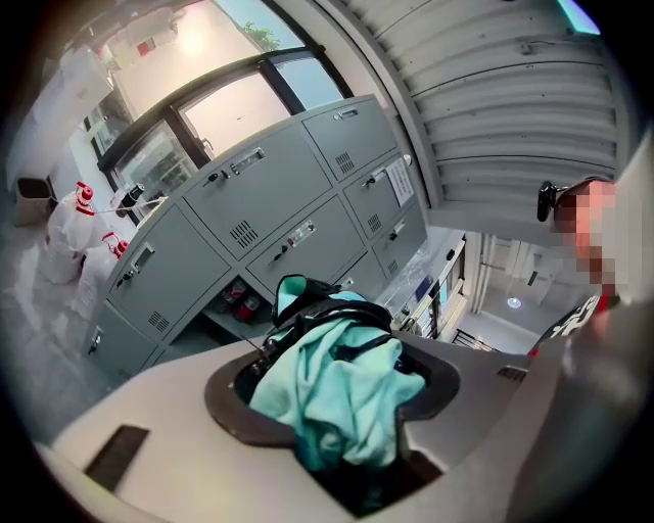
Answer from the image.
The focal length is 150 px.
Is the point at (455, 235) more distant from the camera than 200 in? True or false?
False.
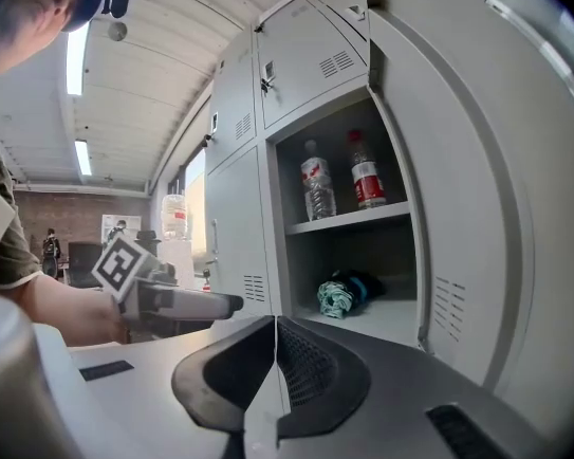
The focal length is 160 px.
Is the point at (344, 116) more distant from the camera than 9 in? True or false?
True.
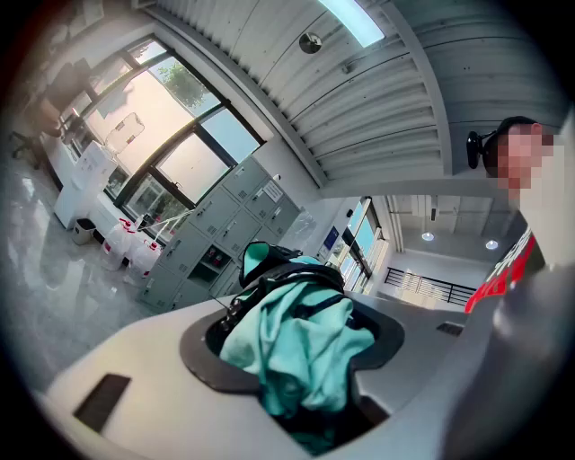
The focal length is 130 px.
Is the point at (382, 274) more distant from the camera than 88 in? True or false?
True.
